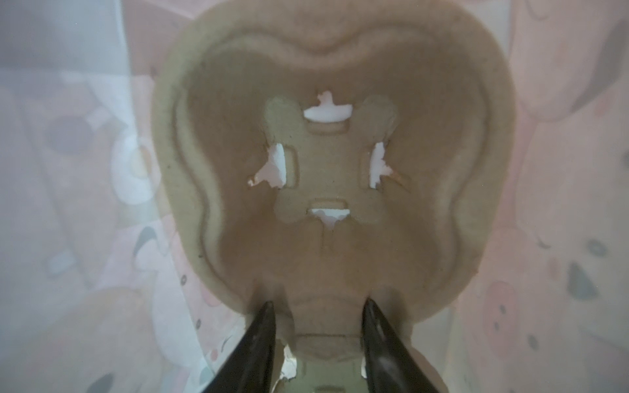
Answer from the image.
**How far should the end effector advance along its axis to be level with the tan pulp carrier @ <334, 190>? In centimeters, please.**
Along the tool axis, the tan pulp carrier @ <334, 190> sits beyond the tool tip by 4.8 centimeters.

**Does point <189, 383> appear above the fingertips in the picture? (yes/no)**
No.

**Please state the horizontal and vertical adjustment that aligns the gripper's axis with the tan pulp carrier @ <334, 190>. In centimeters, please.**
The alignment correction needed for the tan pulp carrier @ <334, 190> in the gripper frame is 0.9 centimeters to the right and 3.2 centimeters up.

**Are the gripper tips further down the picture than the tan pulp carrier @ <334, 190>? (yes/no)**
Yes.

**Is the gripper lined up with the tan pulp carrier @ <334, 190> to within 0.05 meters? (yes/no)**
yes

